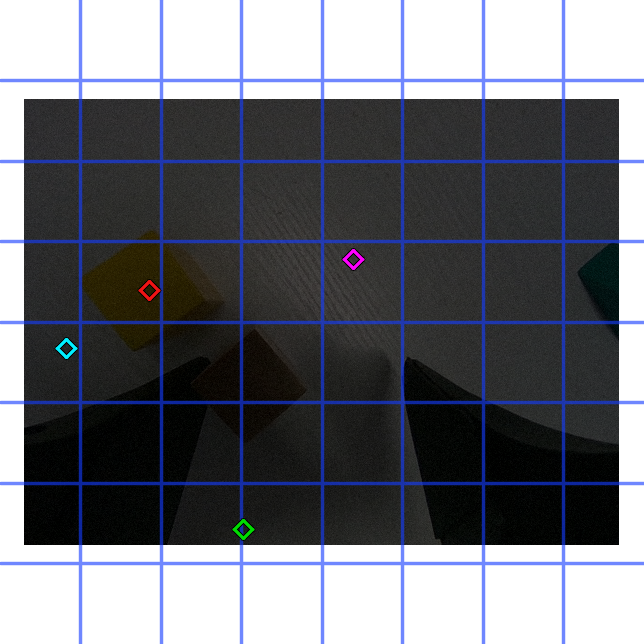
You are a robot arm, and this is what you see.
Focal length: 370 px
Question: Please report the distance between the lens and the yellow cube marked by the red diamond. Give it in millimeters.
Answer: 99

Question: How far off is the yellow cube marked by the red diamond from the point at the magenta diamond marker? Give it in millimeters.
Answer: 88

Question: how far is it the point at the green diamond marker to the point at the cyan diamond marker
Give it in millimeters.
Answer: 105

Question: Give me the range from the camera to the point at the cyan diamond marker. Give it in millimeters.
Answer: 142

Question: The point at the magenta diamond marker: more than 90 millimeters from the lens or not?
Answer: Yes

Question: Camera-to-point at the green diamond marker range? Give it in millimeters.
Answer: 157

